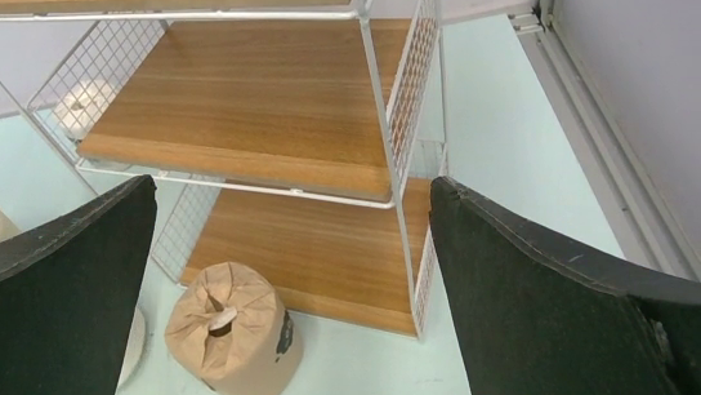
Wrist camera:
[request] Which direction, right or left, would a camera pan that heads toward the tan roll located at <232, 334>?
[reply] Left.
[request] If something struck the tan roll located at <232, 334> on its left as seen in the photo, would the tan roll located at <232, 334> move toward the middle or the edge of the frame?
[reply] The middle.
